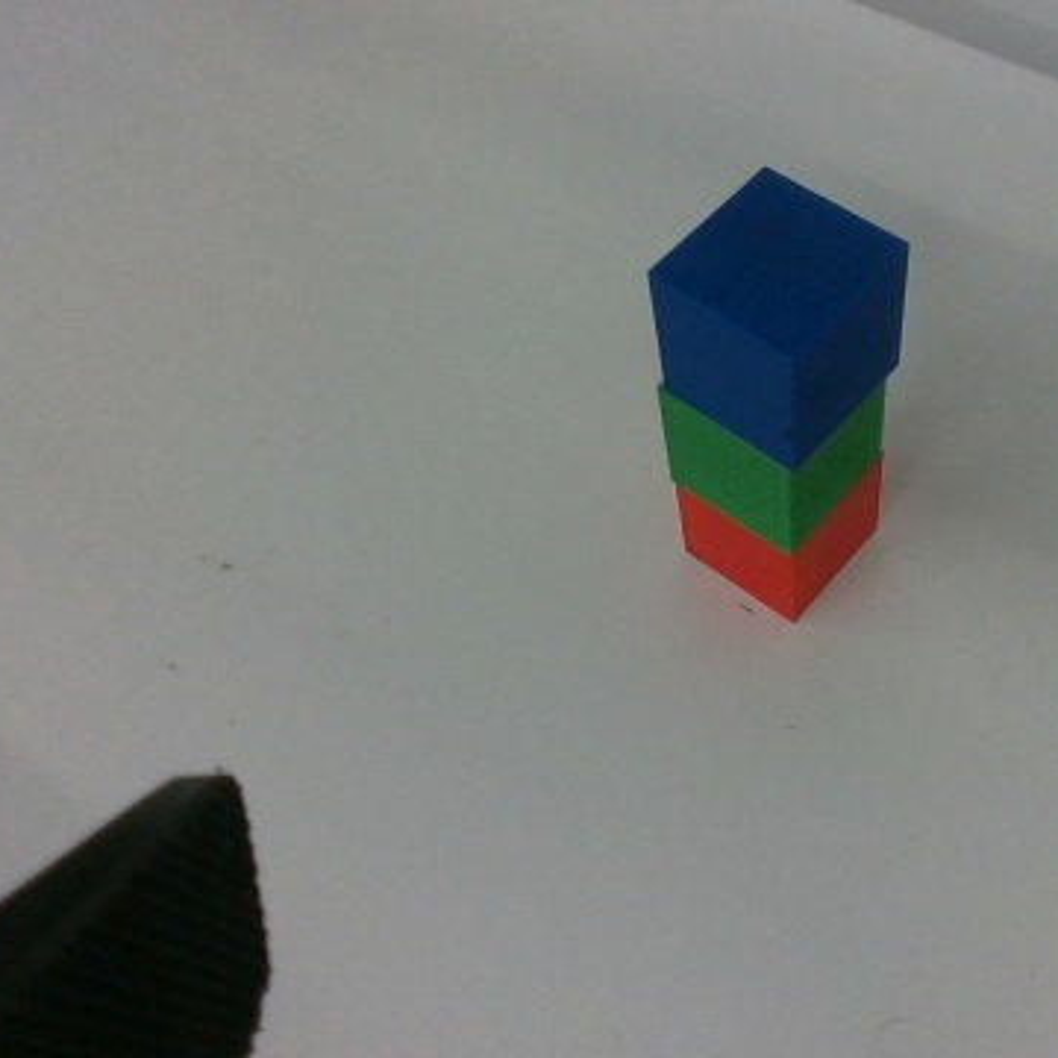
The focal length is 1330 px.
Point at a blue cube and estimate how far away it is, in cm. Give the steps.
Position in the image: (780, 283)
Edges: (711, 415), (843, 210)
Size in pixels = √((843 − 711)² + (415 − 210)²) = 244 px
Physical size ≈ 6.7 cm
Distance = focal length × physical size / size in pixels = 1330 × 6.7 / 244 = 36.5 cm
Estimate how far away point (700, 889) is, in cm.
40.9
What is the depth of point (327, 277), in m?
0.542
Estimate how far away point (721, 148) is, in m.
0.560
